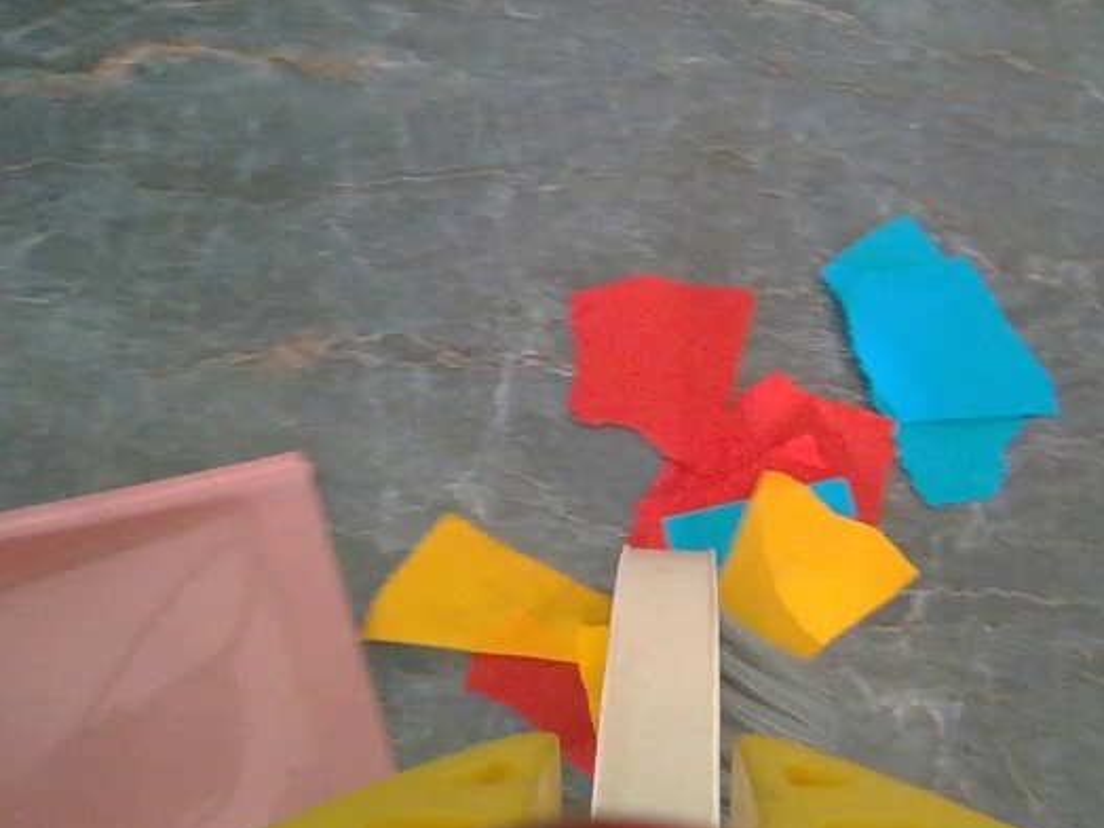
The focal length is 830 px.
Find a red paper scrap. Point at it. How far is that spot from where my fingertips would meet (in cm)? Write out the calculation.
Where the fingertips would meet: at (651, 772), depth: about 9.3 cm
Red paper scrap: at (543, 689), depth: about 22.2 cm
Ahead = object depth - fingertip depth = 22.2 - 9.3 = 12.9 cm
Right of the fingertips: about -2.9 cm
Down from the fingertips: about 2.6 cm
Straight-line distance = sqrt(ahead^2 + right^2 + down^2) = sqrt(12.9^2 + (-2.9)^2 + 2.6^2) = 13.5 cm
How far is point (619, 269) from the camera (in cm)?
25.9
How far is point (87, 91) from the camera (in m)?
0.251
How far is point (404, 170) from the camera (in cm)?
25.8
